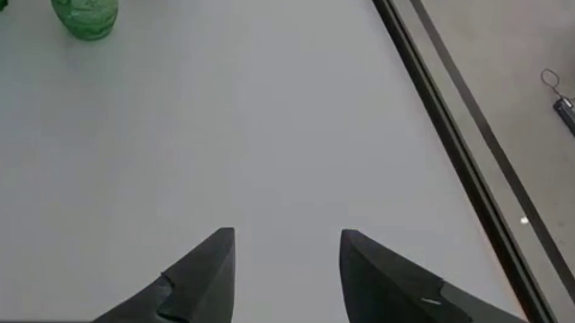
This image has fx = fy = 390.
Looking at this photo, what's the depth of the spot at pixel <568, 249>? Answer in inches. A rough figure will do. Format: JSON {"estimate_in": 68}
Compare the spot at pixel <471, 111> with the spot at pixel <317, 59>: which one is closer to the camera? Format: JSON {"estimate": "spot at pixel <317, 59>"}
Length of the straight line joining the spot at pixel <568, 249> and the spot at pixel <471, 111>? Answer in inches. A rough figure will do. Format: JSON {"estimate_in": 29}
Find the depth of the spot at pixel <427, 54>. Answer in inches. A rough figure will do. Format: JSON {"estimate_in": 81}
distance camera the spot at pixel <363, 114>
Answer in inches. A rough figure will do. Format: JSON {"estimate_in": 22}
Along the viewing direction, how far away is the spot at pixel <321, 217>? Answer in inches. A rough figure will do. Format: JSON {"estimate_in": 18}
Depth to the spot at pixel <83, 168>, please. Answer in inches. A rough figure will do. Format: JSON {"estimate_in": 16}
